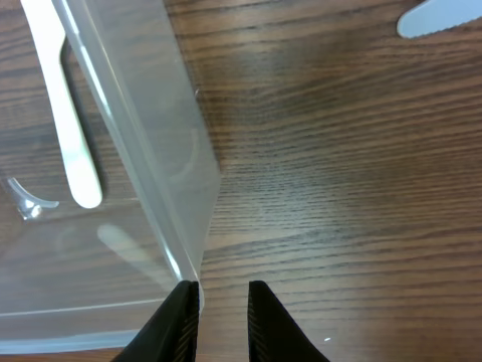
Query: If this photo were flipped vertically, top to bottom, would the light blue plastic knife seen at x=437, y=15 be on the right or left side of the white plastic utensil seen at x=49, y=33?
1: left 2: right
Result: 2
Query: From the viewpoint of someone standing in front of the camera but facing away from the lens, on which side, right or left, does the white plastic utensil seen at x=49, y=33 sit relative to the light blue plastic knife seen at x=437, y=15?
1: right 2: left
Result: 2
